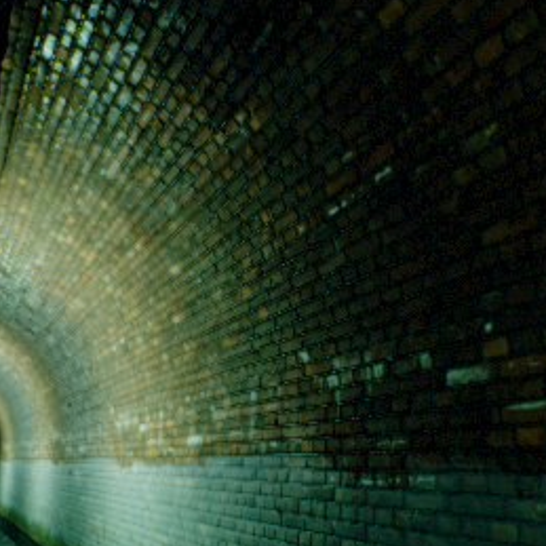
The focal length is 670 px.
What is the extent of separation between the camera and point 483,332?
2.89 m

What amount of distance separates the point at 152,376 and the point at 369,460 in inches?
154

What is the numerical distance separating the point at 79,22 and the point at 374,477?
10.3 ft

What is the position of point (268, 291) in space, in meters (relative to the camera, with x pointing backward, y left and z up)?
(-4.58, 0.04, -0.15)

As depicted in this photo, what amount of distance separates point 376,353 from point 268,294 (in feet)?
3.98

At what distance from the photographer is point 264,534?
436 centimetres

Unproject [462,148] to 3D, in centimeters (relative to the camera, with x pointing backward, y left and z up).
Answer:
(-296, -78, 50)

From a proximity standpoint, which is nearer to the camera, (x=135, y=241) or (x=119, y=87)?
(x=119, y=87)

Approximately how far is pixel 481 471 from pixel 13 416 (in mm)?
17545

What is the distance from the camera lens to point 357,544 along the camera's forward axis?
3.44 meters

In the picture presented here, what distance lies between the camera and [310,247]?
405 centimetres

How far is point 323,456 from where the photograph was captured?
388 centimetres

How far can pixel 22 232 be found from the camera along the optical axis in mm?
7552

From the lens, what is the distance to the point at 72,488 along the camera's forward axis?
407 inches

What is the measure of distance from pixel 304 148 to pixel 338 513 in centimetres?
202

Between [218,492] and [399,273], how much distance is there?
8.81 ft

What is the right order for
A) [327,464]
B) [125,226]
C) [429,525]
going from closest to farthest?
[429,525] → [327,464] → [125,226]

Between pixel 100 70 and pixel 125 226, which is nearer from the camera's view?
pixel 100 70

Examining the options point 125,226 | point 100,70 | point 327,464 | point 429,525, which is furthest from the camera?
point 125,226

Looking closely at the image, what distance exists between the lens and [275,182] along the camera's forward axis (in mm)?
4146

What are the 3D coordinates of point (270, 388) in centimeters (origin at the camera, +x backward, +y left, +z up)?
(-458, 2, -82)

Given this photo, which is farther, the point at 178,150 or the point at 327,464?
the point at 178,150

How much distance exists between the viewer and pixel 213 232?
498 centimetres
